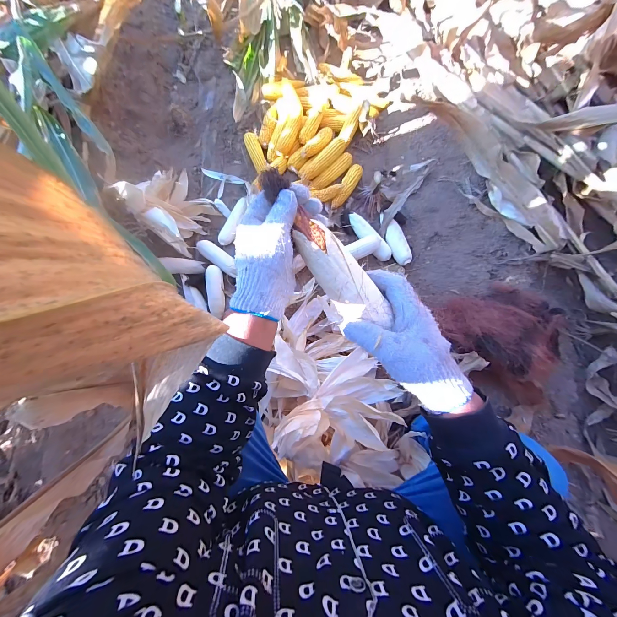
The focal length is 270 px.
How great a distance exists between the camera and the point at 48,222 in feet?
0.305

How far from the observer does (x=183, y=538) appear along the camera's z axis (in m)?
0.207

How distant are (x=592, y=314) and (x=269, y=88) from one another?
4.540 ft

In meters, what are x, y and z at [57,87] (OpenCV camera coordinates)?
(-0.700, -0.617, 0.749)

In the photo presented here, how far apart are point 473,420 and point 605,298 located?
0.797 meters

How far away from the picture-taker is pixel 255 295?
0.292m

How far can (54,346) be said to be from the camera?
0.301 feet

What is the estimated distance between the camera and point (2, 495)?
768 millimetres

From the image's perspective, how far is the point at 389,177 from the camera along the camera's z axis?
1005mm

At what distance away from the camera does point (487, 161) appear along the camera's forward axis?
867 millimetres

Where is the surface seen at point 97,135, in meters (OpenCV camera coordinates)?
(-0.602, -0.495, 0.768)

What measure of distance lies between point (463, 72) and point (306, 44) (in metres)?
0.612

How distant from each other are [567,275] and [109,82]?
1.788m

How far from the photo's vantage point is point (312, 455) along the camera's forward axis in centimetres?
53.1

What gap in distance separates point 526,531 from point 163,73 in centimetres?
168.9

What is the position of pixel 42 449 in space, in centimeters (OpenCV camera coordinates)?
(-69.7, 37.0, 70.5)

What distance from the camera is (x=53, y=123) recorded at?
72.2 cm

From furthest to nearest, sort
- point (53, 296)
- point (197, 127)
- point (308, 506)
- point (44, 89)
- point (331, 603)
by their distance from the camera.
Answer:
point (197, 127), point (44, 89), point (308, 506), point (331, 603), point (53, 296)

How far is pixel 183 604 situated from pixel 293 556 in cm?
9.5

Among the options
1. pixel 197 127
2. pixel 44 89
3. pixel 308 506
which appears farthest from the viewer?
pixel 197 127

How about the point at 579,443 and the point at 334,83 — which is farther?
the point at 334,83

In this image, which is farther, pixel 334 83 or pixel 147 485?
pixel 334 83

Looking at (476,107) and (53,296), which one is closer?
(53,296)
